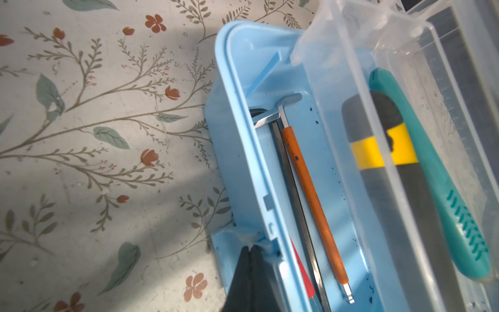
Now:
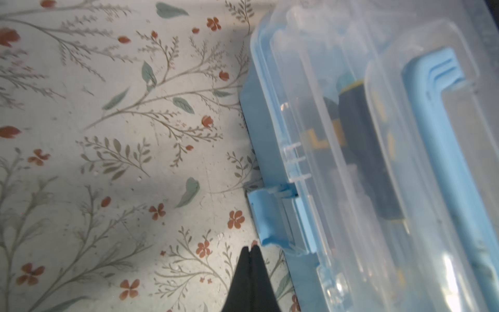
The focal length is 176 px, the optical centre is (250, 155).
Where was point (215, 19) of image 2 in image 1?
[157, 16]
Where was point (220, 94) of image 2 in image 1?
[167, 119]
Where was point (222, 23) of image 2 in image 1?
[168, 23]
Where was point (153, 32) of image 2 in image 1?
[56, 30]
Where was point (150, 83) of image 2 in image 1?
[52, 107]
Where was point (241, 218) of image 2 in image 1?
[203, 283]
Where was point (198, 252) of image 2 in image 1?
out of view
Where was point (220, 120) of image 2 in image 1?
[169, 153]
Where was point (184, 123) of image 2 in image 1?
[113, 164]
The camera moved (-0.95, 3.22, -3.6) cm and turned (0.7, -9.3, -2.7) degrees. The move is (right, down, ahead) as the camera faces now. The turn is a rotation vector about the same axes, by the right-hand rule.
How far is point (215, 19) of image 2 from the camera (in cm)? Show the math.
Match in image 1: (157, 16)
Lens distortion: small, but non-square pixels can throw off triangulation
Depth by eye ≈ 20.1 cm
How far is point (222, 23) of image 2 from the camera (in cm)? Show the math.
Match in image 1: (168, 23)
Lens distortion: small, but non-square pixels can throw off triangulation
Depth by eye ≈ 20.3 cm
